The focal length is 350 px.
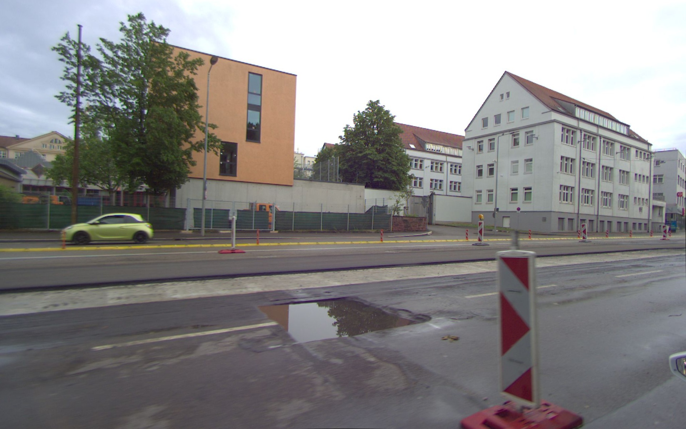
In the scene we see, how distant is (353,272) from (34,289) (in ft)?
21.6

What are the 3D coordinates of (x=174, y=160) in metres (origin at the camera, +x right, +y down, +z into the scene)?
(-10.91, -3.46, 22.45)

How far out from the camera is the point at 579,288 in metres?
7.64

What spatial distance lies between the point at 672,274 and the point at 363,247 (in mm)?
9632

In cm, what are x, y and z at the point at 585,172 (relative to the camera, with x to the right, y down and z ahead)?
(3487, -614, 5104)

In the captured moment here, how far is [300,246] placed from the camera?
1481 centimetres

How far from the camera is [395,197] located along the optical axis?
49.2 meters

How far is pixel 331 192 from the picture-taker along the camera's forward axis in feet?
117

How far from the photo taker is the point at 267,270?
29.4 feet

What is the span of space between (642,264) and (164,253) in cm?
1629

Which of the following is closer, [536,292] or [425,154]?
[536,292]

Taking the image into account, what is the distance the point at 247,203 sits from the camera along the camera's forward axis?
3160 centimetres

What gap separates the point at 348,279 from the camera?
335 inches

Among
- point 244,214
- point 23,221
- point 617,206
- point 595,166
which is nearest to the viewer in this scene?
point 23,221

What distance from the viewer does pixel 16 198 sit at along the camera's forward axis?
2015 centimetres

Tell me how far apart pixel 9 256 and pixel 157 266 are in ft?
17.7

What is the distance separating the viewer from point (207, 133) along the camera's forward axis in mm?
25224

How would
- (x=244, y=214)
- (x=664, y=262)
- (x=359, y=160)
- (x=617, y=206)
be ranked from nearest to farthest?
1. (x=664, y=262)
2. (x=244, y=214)
3. (x=359, y=160)
4. (x=617, y=206)

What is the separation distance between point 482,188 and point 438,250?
1745 inches

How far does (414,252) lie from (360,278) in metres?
5.04

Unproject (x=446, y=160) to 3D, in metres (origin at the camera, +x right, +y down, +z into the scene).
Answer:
(22.57, -12.07, 78.58)

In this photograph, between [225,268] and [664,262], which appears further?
[664,262]
